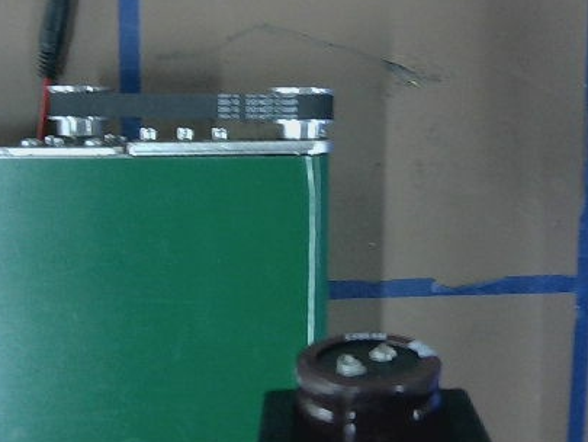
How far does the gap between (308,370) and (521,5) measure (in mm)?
267

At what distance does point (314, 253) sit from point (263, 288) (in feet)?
0.084

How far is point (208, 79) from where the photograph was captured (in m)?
0.328

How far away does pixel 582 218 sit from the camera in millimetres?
354

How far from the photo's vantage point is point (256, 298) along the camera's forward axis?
283 millimetres

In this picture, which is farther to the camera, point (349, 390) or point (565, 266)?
point (565, 266)

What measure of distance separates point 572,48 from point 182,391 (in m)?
0.254

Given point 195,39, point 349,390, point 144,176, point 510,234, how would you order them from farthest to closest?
point 510,234 → point 195,39 → point 144,176 → point 349,390

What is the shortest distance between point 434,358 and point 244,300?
0.153 m

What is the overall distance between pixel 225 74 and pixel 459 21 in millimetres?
121

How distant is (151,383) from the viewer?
0.286m

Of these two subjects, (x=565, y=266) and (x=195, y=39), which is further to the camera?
(x=565, y=266)

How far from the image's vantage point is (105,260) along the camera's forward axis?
27.7cm

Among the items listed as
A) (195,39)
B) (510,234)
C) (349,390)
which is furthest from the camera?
(510,234)

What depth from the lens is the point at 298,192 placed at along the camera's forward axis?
0.902 feet

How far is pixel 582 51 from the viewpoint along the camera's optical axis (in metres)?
0.338

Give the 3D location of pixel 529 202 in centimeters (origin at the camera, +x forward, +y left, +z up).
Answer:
(35.0, -12.4, 1.0)

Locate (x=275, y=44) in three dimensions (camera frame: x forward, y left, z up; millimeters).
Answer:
(327, 9, 87)

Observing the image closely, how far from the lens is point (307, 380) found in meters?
0.133

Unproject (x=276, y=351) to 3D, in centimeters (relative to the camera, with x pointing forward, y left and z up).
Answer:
(28.7, 0.7, -5.4)

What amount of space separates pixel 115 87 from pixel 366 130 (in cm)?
12.5

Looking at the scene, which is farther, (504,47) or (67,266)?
(504,47)

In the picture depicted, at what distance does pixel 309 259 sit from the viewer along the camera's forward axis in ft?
0.922
